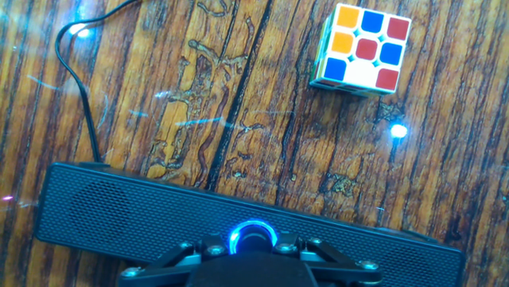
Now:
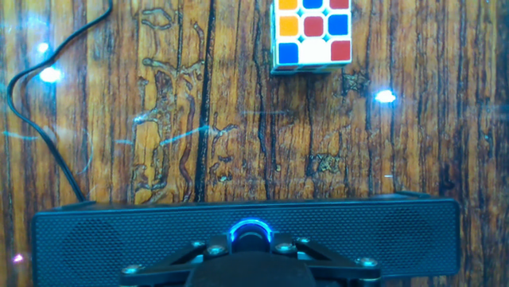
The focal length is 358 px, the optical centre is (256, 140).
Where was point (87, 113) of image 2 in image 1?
[122, 78]
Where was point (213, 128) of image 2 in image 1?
[240, 123]
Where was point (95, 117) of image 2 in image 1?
[130, 84]
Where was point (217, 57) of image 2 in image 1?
[261, 56]
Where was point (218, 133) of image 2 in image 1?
[243, 129]
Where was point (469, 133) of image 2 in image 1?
[488, 190]
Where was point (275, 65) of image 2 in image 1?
[318, 78]
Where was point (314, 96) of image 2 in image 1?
[346, 117]
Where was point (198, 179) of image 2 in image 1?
[213, 169]
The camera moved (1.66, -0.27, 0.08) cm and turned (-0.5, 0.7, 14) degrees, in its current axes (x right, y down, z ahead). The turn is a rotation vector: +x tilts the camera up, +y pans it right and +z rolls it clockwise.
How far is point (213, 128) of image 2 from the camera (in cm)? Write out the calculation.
Same point in image 1: (240, 123)
Lens distortion: small
Corrected for the turn = (240, 123) rotated by (0.5, -0.7, -14) degrees = (232, 125)
Shift in x = 232 - 213 = 19 px
Pixels from centre = 232 - 256 = -24 px
Depth = (focal length * move right - pixels from centre * move ahead) / shift = (358 * 1.66 - (-24) * 0.08) / 19 = (594.28 - (-1.92)) / 19 = 596.2 / 19 = 31.4 cm
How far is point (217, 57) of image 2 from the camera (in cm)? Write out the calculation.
Same point in image 1: (261, 56)
Lens distortion: small
Corrected for the turn = (261, 56) rotated by (0.5, -0.7, -14) degrees = (236, 55)
Shift in x = 236 - 217 = 19 px
Pixels from centre = 236 - 256 = -20 px
Depth = (focal length * move right - pixels from centre * move ahead) / shift = (358 * 1.66 - (-20) * 0.08) / 19 = (594.28 - (-1.6)) / 19 = 595.88 / 19 = 31.4 cm
